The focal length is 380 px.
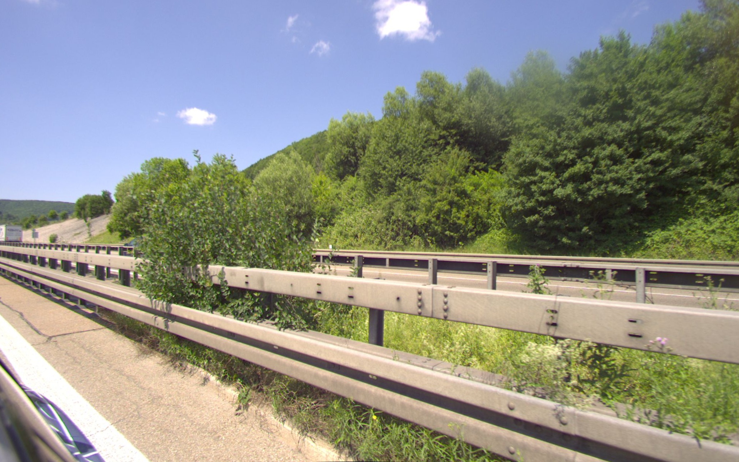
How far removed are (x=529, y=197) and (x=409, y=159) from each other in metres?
12.3

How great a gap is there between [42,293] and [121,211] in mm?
60556

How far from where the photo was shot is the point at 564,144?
2032 cm

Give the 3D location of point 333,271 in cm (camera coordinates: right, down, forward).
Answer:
(-40, 53, 509)

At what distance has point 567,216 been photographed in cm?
2131

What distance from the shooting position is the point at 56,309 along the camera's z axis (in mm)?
7849

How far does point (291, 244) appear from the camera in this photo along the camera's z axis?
4106mm

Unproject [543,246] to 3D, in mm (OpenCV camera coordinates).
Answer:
(10057, 932, 21526)

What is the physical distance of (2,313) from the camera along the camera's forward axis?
7425 mm

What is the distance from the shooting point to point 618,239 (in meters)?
19.9

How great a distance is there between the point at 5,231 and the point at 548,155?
90.0 metres

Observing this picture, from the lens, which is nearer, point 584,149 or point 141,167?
point 584,149

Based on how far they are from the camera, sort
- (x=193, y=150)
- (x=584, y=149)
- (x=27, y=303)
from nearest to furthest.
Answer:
(x=193, y=150), (x=27, y=303), (x=584, y=149)

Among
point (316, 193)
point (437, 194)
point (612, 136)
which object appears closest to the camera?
point (612, 136)

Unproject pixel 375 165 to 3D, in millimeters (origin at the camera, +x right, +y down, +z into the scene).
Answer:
(1004, -5442, 33579)

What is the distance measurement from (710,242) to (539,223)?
7.18 meters

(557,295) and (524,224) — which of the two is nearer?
(557,295)

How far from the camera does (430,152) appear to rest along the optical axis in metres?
32.2

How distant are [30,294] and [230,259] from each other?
9.37 m

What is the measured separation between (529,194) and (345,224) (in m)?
16.0

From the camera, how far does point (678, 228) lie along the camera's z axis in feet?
61.7

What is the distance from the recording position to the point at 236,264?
4.05 m

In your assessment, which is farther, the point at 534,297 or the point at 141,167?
the point at 141,167
